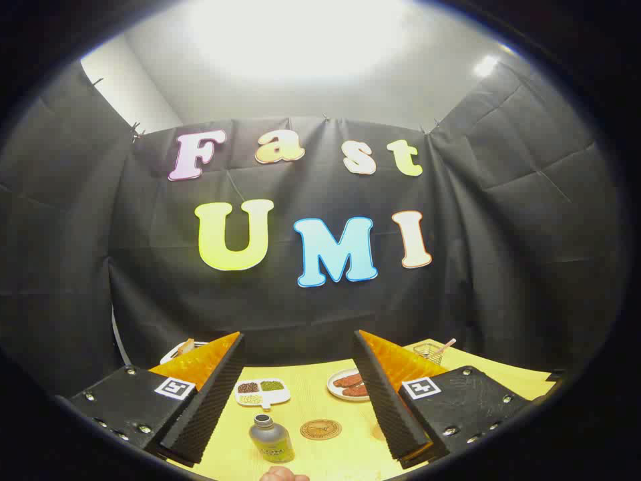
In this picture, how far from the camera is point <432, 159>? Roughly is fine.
approximately 116 centimetres
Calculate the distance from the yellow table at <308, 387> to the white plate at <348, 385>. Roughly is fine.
approximately 11 centimetres
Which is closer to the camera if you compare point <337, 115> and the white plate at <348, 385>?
the white plate at <348, 385>
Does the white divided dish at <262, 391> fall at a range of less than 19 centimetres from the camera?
no
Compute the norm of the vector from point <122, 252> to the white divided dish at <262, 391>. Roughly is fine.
approximately 83 centimetres
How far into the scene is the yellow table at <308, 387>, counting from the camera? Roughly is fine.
approximately 48 centimetres
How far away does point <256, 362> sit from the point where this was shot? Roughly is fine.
approximately 68 centimetres
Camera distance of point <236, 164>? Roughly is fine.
approximately 89 centimetres
